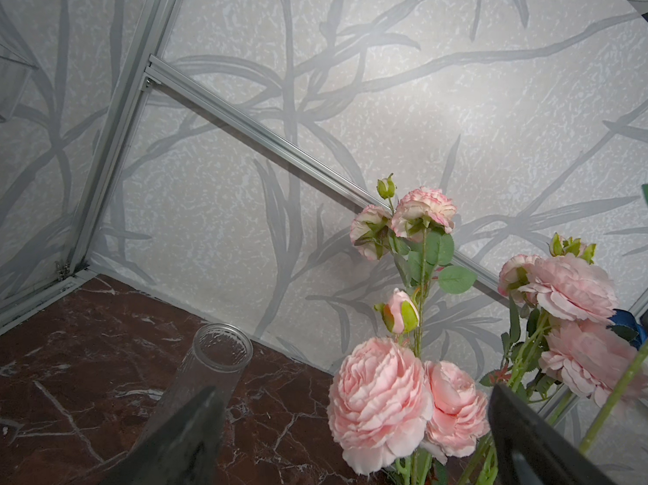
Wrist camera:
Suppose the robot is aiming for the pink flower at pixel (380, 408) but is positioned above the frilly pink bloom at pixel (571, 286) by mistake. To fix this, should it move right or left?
left
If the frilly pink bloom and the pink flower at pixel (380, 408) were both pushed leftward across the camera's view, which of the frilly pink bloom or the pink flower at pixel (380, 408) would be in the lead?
the pink flower
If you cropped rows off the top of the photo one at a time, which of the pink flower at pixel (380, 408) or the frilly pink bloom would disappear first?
the frilly pink bloom
